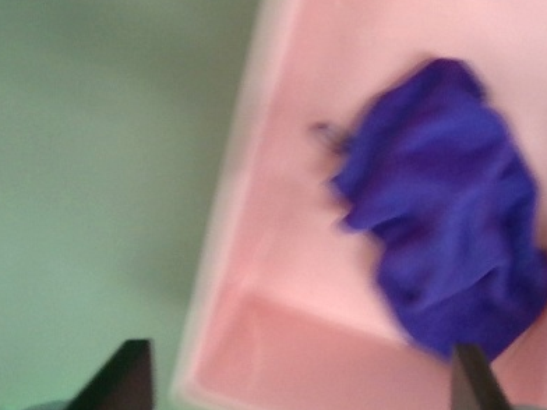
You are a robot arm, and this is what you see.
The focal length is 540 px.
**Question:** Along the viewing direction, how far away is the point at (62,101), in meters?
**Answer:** 0.389 meters

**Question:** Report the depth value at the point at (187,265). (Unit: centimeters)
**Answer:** 44.8 centimeters

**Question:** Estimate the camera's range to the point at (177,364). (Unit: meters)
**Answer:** 0.517 meters

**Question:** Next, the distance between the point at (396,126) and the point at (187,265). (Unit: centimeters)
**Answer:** 21.2 centimeters

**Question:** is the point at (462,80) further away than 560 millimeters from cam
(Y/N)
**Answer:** N

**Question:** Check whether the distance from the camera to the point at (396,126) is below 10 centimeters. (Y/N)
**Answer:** N

